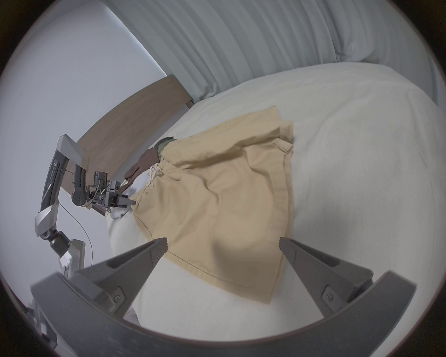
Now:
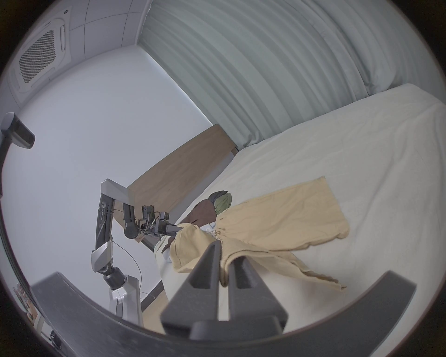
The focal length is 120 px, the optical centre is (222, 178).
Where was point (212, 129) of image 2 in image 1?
[166, 79]
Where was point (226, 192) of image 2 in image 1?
[171, 138]
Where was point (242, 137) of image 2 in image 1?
[198, 88]
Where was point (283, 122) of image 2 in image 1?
[243, 75]
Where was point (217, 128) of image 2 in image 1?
[171, 79]
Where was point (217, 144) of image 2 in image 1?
[170, 96]
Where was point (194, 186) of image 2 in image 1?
[142, 141]
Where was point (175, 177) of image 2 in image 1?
[121, 131]
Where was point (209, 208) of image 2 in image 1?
[152, 155]
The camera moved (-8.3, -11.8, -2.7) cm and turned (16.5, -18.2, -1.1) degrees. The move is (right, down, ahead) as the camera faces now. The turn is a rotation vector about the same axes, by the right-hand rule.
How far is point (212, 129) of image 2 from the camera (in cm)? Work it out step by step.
Same point in image 1: (166, 79)
Lens distortion: too large to triangulate
Estimated depth ~ 142.5 cm
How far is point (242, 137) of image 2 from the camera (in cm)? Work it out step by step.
Same point in image 1: (198, 88)
Lens distortion: too large to triangulate
Estimated depth ~ 139.2 cm
